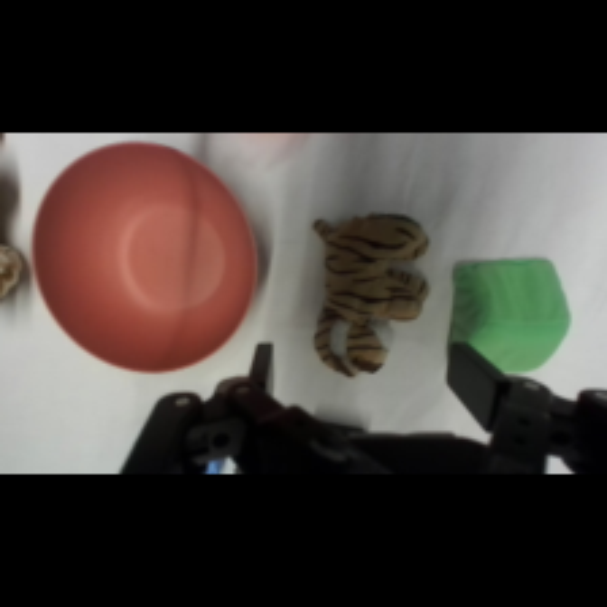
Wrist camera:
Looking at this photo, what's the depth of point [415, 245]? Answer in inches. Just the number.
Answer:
8.9
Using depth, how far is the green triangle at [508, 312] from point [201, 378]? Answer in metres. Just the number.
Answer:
0.283
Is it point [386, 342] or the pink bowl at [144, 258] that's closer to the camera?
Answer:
point [386, 342]
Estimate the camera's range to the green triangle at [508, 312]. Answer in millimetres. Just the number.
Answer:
259
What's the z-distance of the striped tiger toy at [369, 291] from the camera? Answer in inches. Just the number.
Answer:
9.7
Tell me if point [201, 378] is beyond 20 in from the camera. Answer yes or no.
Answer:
No
